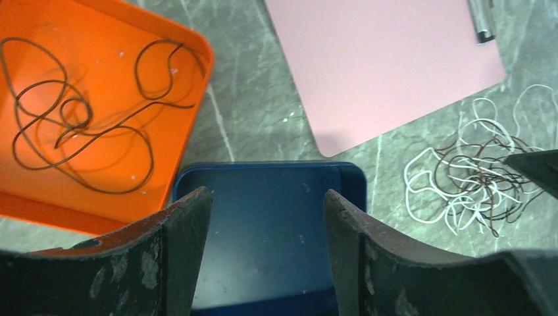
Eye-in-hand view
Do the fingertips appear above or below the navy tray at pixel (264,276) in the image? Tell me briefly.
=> The fingertips appear above the navy tray at pixel (264,276) in the image.
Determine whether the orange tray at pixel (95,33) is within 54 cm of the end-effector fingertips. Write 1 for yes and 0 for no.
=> 1
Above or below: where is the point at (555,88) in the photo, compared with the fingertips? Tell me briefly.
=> In the photo, the point at (555,88) is above the fingertips.
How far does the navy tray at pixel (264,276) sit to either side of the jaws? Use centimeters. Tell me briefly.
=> 1.0 cm to the left, approximately.
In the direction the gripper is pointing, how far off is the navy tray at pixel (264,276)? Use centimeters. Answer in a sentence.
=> That'd be 1.8 cm.
